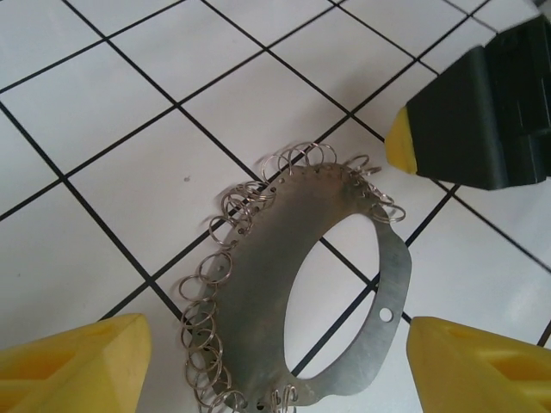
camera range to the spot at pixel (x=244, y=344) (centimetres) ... 20.0
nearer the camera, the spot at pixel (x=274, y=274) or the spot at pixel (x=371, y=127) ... spot at pixel (x=274, y=274)
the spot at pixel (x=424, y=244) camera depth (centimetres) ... 23.6
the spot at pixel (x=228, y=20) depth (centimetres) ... 31.9
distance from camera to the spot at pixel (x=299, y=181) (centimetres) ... 25.0
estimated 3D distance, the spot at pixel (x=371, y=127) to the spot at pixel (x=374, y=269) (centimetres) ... 11.9
